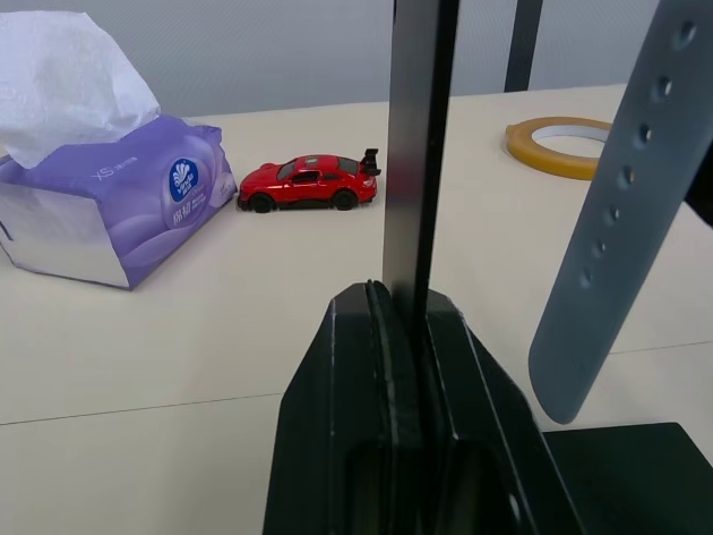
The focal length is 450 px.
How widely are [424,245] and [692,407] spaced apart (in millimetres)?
172

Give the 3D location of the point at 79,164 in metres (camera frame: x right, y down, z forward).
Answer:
(-0.142, -0.053, 0.225)

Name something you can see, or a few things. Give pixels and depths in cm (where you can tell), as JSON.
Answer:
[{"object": "small red toy car", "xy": [310, 181], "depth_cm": 31.0}, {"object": "purple tissue box", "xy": [106, 211], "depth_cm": 21.9}, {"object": "yellow tape ring", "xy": [552, 147]}]

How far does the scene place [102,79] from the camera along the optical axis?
26.8 centimetres

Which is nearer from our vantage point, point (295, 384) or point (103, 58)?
point (295, 384)

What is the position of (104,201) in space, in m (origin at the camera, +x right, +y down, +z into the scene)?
(-0.124, -0.033, 0.217)

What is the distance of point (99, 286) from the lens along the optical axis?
0.251m

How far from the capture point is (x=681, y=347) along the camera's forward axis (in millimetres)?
199

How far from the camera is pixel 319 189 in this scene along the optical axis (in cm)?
31.0

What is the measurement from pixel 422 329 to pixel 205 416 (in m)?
0.138

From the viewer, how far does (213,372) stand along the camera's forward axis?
19.7 centimetres

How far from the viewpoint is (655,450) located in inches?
5.94

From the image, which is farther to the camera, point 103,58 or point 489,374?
point 103,58

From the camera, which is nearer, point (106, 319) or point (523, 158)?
point (106, 319)

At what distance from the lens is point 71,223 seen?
0.226 metres

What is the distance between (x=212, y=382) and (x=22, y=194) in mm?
143

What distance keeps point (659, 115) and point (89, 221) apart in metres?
0.236

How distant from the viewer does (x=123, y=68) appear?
28.5 cm
